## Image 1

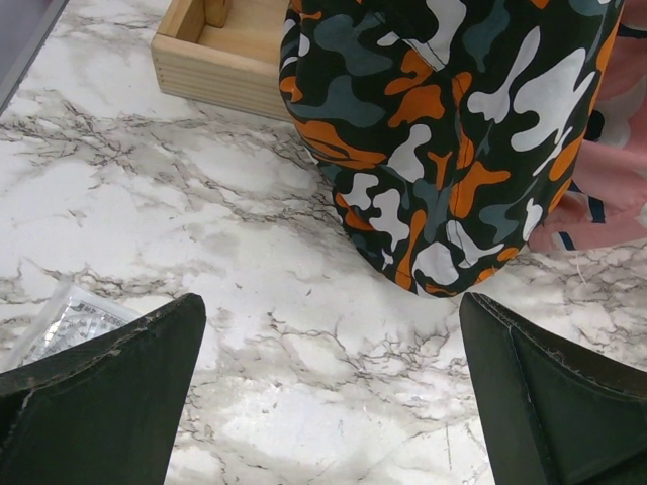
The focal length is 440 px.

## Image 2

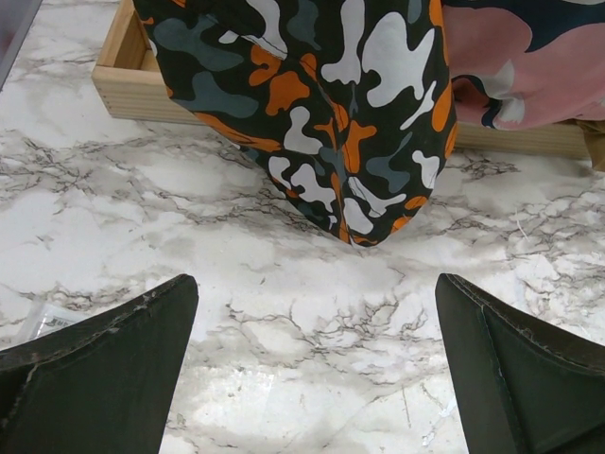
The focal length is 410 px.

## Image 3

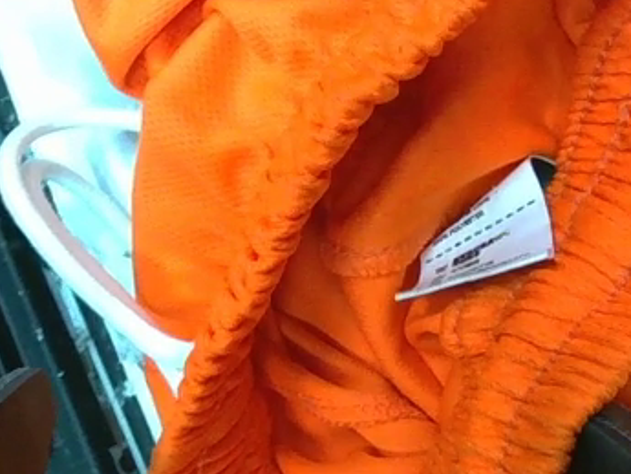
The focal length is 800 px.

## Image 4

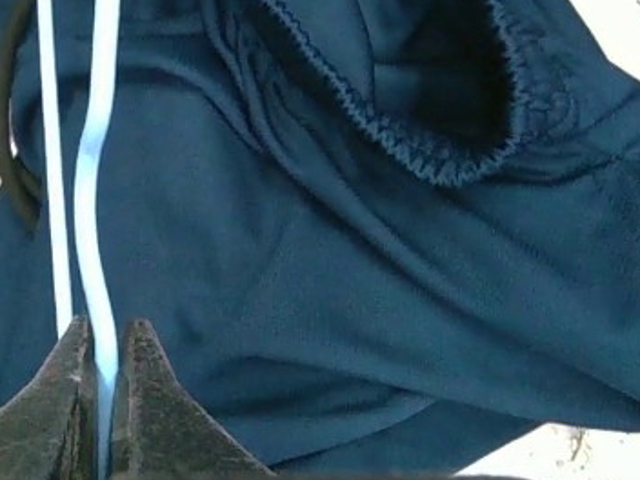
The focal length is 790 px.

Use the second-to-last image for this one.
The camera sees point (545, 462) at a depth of 0.11 m.
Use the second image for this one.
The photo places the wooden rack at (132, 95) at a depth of 0.40 m.
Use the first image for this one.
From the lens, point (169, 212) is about 0.37 m away.
